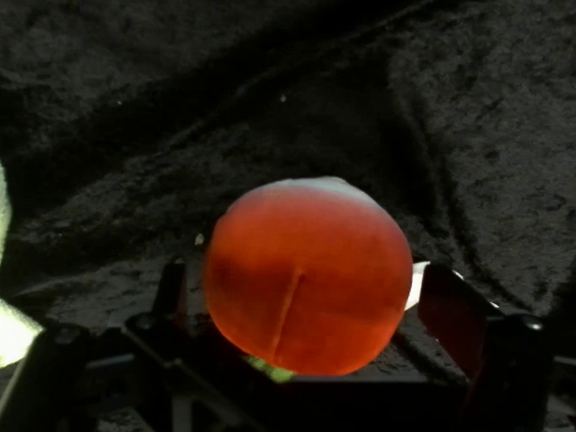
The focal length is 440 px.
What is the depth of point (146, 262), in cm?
20.5
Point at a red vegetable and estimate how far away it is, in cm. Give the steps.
Pixel: (306, 278)
Edge pixels: (210, 242), (405, 303)
Apparent span = √((405 − 210)² + (303 − 242)²) = 204 px
Actual span ≈ 6.9 cm
Distance from the camera = focal length × actual span / apparent span = 440 × 6.9 / 204 = 14.9 cm
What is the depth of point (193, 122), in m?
0.170
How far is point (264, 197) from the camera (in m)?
0.155
